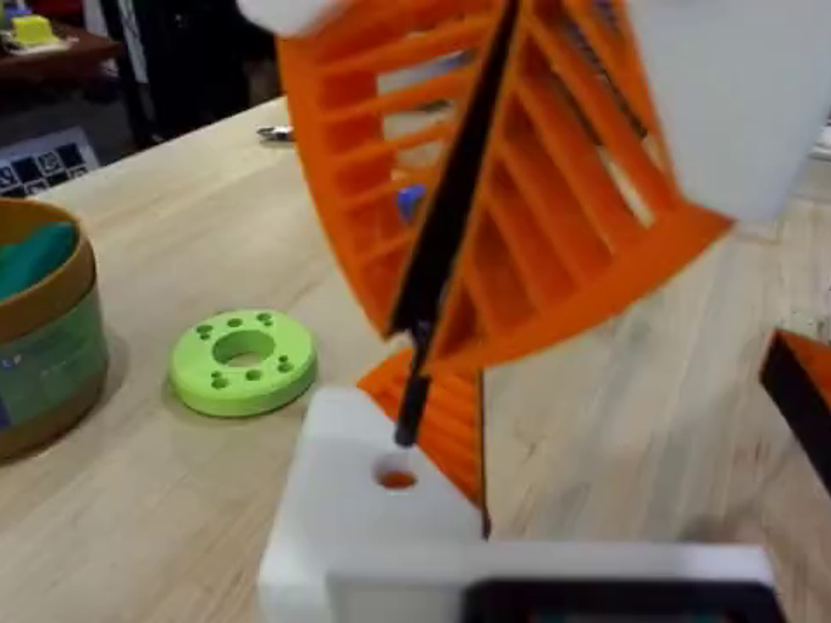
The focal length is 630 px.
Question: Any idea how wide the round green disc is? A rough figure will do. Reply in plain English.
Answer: Best guess: 85 mm.

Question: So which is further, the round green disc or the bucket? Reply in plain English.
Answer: The round green disc lies farther out.

